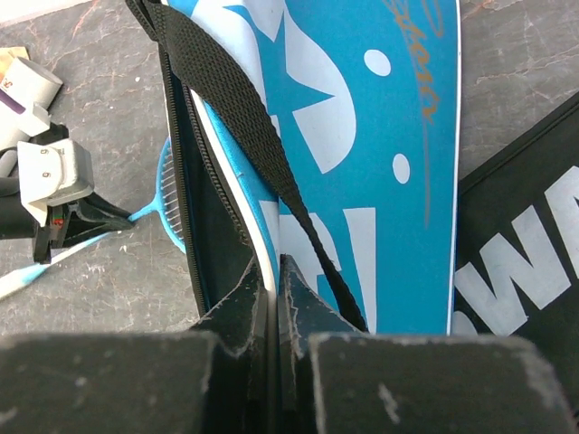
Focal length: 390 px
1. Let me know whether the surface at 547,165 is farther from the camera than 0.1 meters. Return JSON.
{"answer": true}
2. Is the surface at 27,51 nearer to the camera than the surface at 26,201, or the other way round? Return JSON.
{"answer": "surface at 26,201"}
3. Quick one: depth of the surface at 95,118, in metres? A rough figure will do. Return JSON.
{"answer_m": 0.54}
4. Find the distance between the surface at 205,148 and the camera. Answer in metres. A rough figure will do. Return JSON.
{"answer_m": 0.12}
